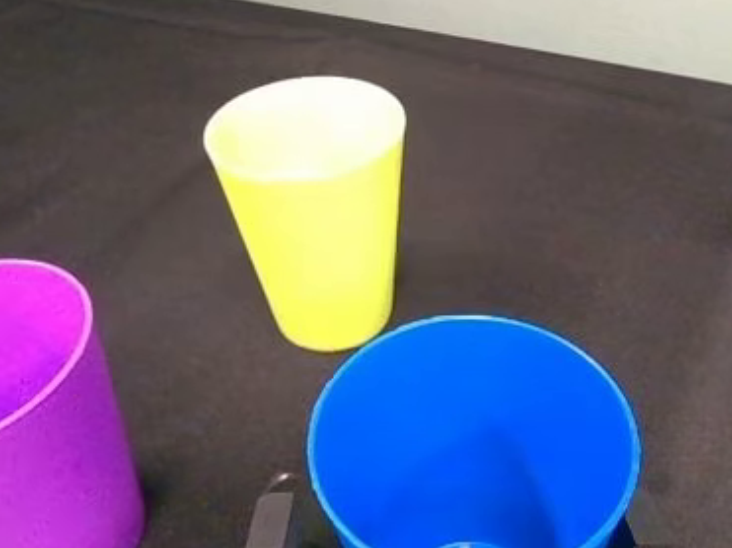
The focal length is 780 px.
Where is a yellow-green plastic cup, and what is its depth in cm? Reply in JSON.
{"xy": [312, 215], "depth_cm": 23.3}
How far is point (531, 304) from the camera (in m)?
0.297
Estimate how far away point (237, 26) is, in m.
0.512
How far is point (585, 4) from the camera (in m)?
0.702
